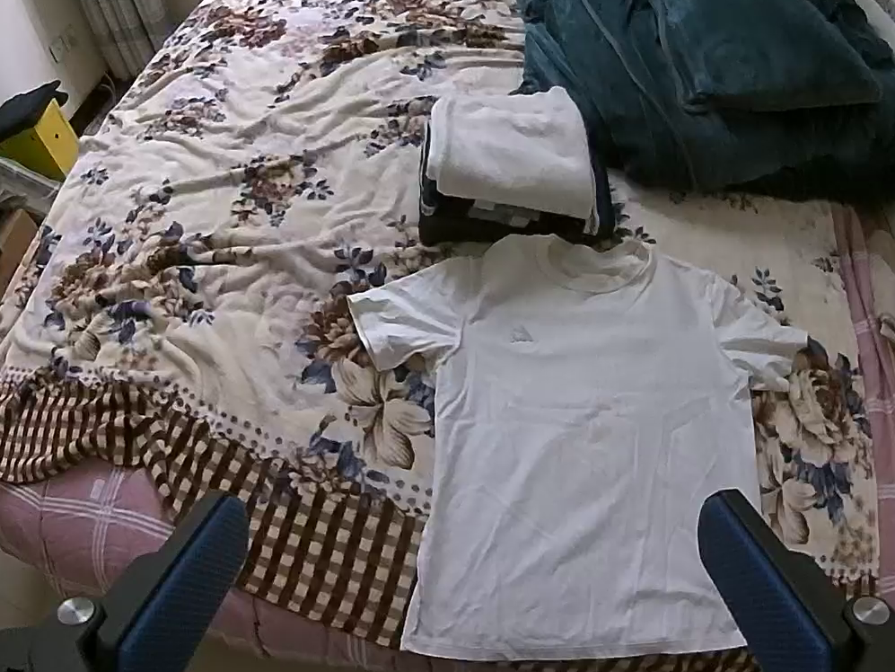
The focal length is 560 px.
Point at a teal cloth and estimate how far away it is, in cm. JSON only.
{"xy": [743, 43], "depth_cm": 69.3}
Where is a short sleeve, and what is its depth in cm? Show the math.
Pixel: (409, 315)
Edges: (362, 338), (471, 297)
Span in pixels = √((471 - 362)² + (338 - 297)²) = 116 px
Actual span ≈ 14.4 cm
Distance from the camera = focal length × actual span / span in pixels = 560 × 14.4 / 116 = 69.5 cm
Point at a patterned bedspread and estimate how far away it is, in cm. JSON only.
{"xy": [170, 327], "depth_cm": 66.3}
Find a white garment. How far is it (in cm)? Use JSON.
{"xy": [593, 401], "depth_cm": 61.8}
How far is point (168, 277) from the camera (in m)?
0.704
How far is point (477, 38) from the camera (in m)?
0.976
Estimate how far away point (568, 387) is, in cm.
62.7
